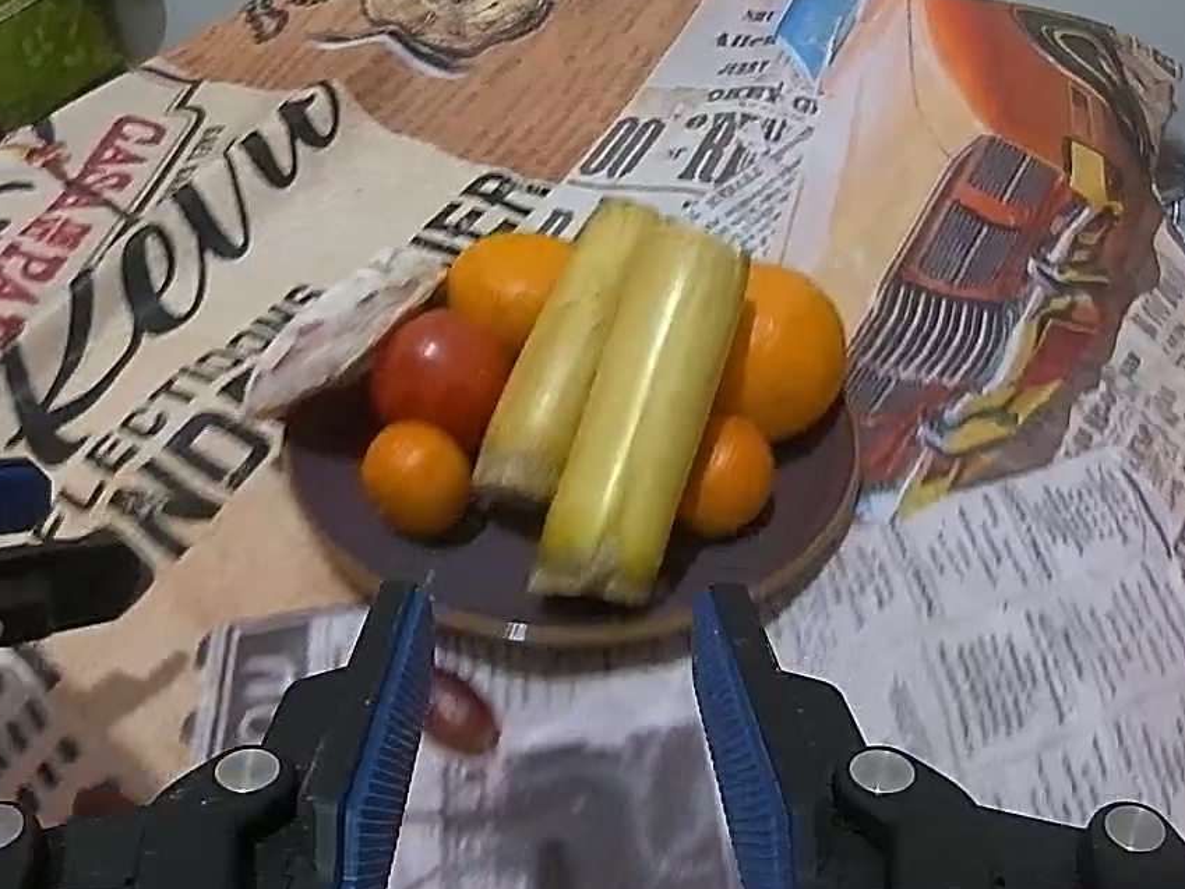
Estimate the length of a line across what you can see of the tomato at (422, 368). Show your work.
Real size ≈ 4.1 cm
Edges: (378, 350), (495, 400)
Apparent size = √((495 - 378)² + (400 - 350)²) = 127 px
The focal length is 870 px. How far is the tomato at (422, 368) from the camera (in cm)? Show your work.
Depth = focal length · real size / apparent size = 870 · 4.1 / 127 = 28.1 cm
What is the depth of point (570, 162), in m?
0.45
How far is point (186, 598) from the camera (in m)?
0.26
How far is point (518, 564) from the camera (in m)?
0.26
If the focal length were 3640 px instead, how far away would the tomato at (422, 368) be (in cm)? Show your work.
Depth = focal length · real size / apparent size = 3640 · 4.1 / 127 = 117.5 cm
